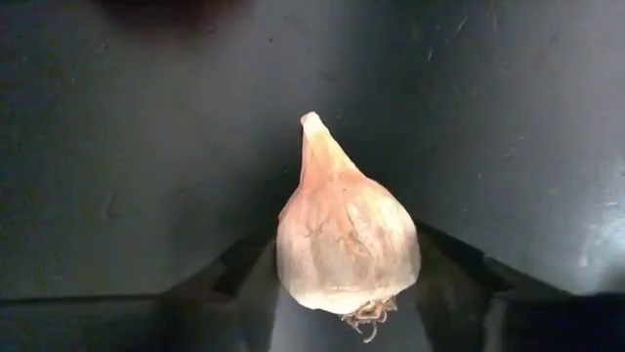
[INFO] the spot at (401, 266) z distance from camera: 8.8 centimetres
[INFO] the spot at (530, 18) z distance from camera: 12.6 centimetres
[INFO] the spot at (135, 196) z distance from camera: 11.8 centimetres
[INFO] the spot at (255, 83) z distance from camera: 11.9 centimetres
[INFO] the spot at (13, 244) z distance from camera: 11.5 centimetres
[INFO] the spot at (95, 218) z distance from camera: 11.7 centimetres
